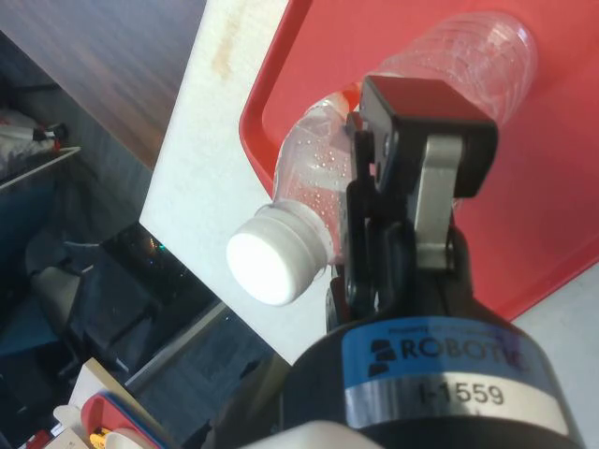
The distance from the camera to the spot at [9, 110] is 216 centimetres.
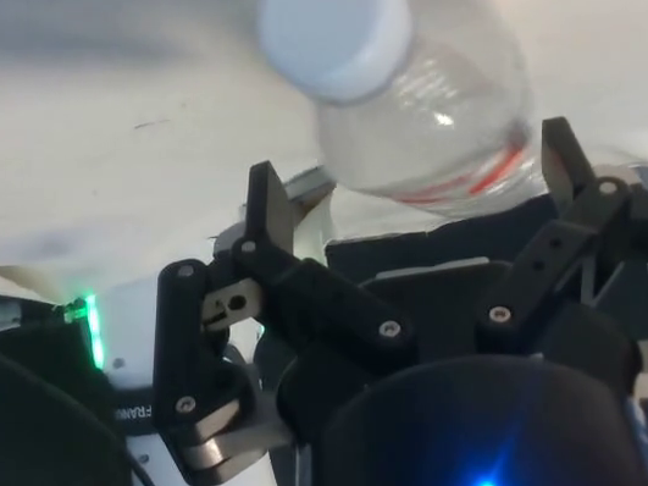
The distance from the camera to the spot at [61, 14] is 21 centimetres.
